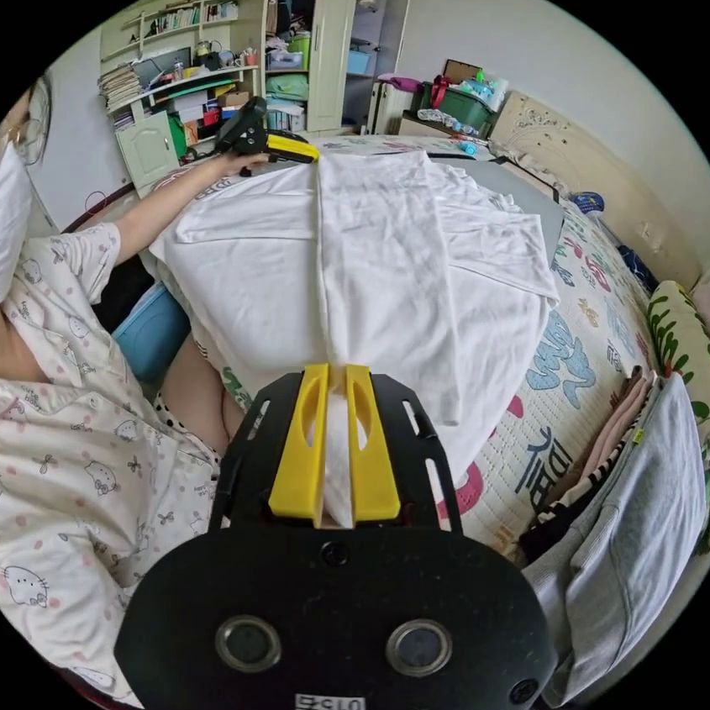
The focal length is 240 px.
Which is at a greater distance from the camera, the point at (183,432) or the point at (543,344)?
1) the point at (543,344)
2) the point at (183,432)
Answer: 2
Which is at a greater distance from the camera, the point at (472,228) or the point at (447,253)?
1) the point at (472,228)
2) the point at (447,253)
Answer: 1
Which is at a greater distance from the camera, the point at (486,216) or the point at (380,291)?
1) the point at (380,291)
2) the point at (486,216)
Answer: 2
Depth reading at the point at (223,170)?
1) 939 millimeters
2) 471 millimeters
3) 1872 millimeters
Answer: 2
